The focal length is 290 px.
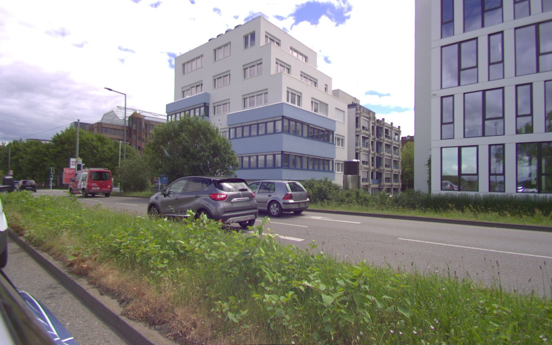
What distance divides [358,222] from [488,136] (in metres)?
14.7

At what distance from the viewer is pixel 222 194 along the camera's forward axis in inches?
281

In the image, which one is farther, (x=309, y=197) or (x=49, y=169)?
(x=49, y=169)

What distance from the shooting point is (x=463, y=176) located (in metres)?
19.2

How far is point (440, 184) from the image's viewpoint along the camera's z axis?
65.7 feet

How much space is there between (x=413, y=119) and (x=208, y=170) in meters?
19.3

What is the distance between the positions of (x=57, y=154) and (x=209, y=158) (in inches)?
2511

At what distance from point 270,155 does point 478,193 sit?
18.6 meters

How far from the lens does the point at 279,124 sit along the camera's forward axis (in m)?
31.9

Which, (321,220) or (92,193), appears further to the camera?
(92,193)

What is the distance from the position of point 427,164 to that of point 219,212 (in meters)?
24.4

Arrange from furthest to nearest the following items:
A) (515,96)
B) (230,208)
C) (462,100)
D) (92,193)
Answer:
(92,193) → (462,100) → (515,96) → (230,208)

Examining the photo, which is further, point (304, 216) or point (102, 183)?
point (102, 183)

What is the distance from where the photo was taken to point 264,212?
23.6 feet

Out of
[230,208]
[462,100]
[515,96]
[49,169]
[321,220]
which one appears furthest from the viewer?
[49,169]

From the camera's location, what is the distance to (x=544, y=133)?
54.7ft

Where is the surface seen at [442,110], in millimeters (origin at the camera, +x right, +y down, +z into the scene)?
(12061, -4158, 20219)

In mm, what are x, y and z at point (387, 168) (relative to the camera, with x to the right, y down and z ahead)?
(28131, -682, 69711)

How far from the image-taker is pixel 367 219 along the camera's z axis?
10.4m

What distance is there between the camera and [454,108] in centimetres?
1960

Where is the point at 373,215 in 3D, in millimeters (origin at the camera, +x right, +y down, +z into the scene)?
(3897, 1639, 11016)

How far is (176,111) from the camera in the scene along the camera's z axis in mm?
43921

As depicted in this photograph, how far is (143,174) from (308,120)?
18.7 metres
